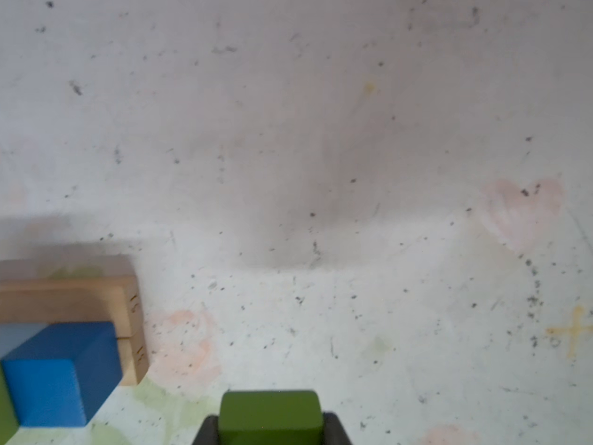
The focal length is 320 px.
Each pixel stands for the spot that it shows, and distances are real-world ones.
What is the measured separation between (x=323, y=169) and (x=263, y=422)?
10.0 cm

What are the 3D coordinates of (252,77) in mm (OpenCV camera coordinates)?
(-19, -57, 139)

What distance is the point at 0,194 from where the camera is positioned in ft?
0.465

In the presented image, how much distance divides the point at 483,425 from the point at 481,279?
79mm

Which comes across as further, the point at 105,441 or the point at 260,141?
the point at 105,441

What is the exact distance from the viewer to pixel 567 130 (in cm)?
14.9

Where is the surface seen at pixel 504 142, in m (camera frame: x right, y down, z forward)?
(0.089, -0.031, 0.148)

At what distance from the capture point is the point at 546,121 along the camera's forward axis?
5.82 inches

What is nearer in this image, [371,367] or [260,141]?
[260,141]

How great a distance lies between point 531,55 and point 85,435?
0.281 metres

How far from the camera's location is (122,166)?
0.142 meters

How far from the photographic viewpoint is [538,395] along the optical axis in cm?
17.0

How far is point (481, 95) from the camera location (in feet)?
0.475

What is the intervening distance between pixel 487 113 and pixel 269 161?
0.095 m

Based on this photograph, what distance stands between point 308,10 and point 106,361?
16.5cm

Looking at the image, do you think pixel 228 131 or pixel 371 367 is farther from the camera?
pixel 371 367

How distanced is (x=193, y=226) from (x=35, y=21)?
0.102 metres

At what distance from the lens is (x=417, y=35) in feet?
0.460

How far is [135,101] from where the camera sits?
138mm

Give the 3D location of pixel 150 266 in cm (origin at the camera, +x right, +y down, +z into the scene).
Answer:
(-7.3, 2.1, 15.0)

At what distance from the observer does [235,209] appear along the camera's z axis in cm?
14.8
